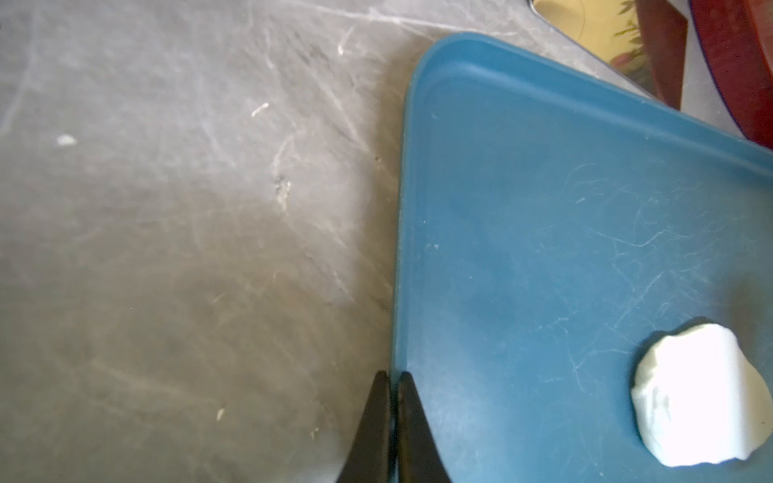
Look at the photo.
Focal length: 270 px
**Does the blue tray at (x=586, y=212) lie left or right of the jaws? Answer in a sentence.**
In this image, the blue tray at (x=586, y=212) sits on the gripper's right.

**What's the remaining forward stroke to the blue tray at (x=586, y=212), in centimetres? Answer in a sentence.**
The gripper's remaining advance to be level with the blue tray at (x=586, y=212) is 7.1 cm.

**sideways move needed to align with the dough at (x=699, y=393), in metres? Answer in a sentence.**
The off-center distance of the dough at (x=699, y=393) from the gripper centerline is 0.174 m right.

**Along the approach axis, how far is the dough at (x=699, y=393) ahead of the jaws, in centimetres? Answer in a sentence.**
Only counting the approach direction, the dough at (x=699, y=393) is forward of the fingertip plane by 3.4 cm.

